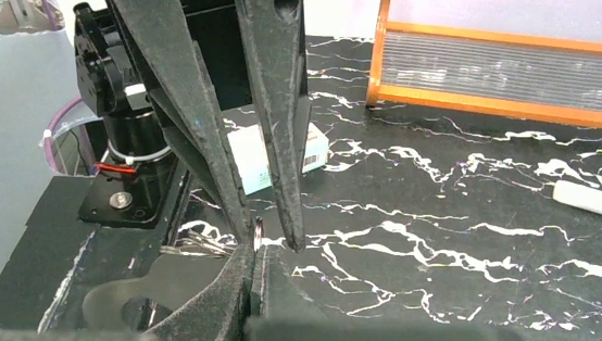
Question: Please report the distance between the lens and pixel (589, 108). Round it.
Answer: 55 cm

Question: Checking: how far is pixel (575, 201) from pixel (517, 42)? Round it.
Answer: 29 cm

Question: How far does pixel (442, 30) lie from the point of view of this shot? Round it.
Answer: 65 cm

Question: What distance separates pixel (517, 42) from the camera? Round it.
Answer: 64 cm

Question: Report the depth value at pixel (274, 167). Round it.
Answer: 15 cm

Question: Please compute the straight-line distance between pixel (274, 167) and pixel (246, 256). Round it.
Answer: 4 cm

